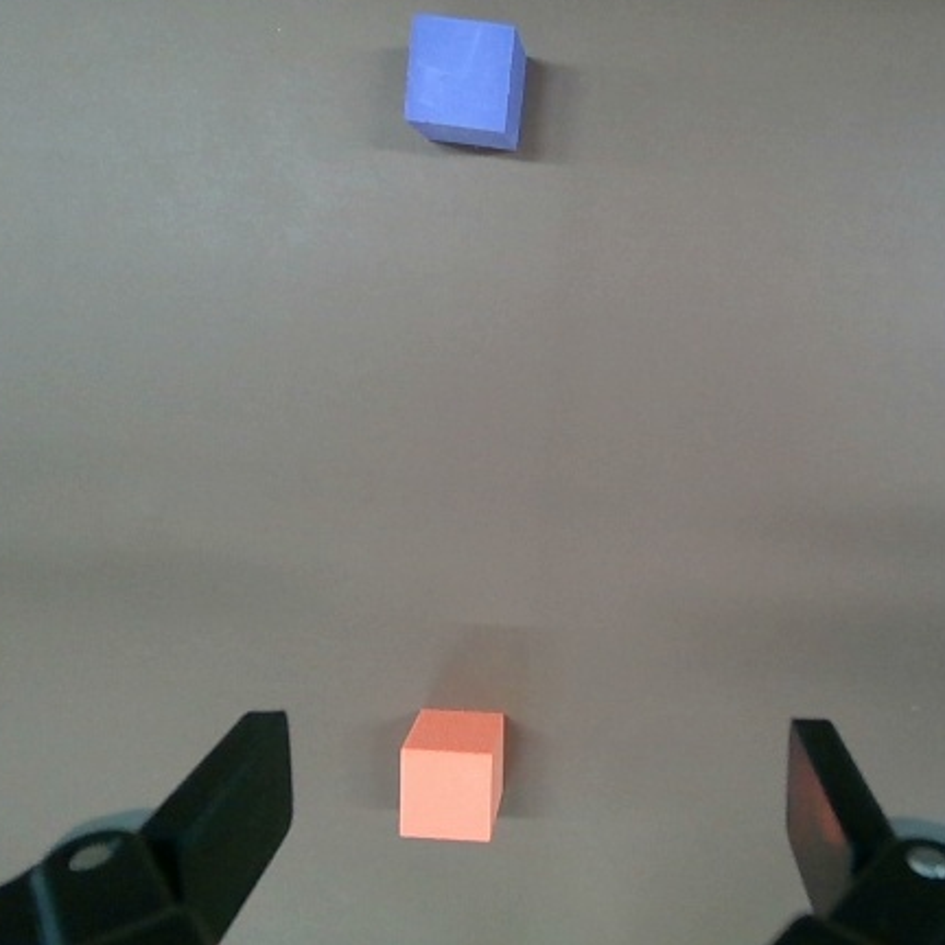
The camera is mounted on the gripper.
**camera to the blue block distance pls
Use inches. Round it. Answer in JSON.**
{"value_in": 19}

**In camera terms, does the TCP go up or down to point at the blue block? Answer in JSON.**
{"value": "up"}

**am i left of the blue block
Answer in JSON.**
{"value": false}

